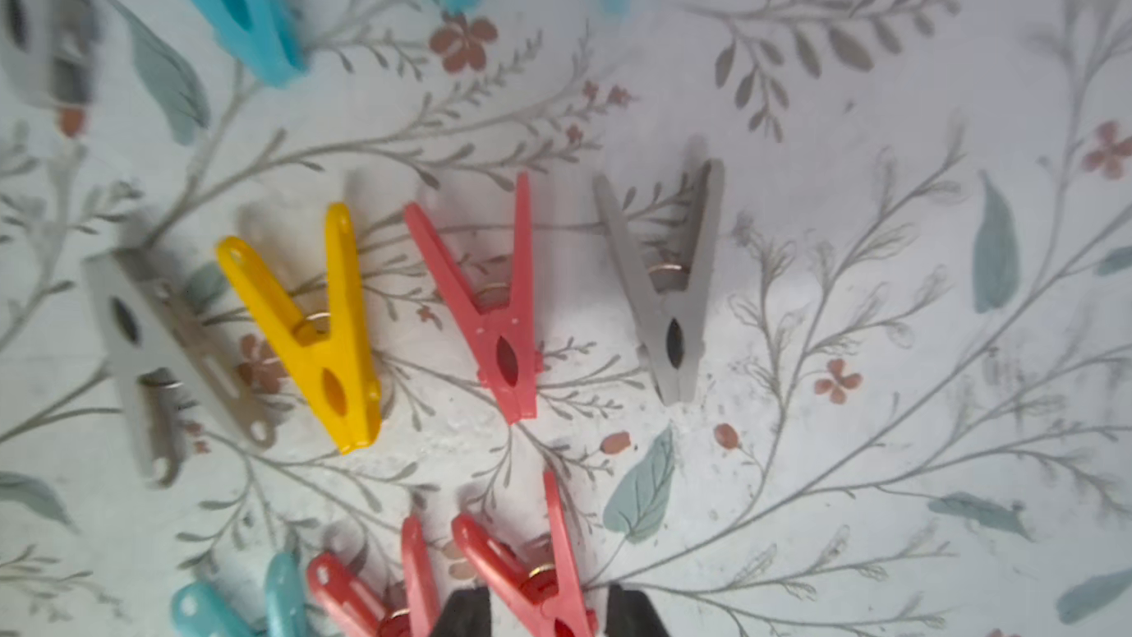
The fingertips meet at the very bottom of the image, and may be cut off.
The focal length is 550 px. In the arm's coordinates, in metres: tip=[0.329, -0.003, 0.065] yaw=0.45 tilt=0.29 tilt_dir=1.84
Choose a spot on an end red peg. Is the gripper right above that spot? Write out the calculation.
End red peg: pixel (562, 630)
Spot straight below the gripper: (538, 467)
Offset right in the image: about 0.007 m
Offset up in the image: about -0.041 m
Image right, in the arm's axes = (cos(yaw), sin(yaw)) = (cos(0.45), sin(0.45)) = (0.900, 0.435)
Image up, in the arm's axes = (-sin(yaw), cos(yaw)) = (-0.435, 0.900)
Move = offset right * image right + offset up * image up = 0.007 * (0.900, 0.435) + (-0.041) * (-0.435, 0.900) = (0.024, -0.034) m
Goal = tip + move = (0.329, -0.003) + (0.024, -0.034) = (0.353, -0.037) m
Length of the move = sqrt(0.024^2 + (-0.034)^2) = 0.042 m
Lined up (within 0.02 m)? 0.042 >= 0.02, so no
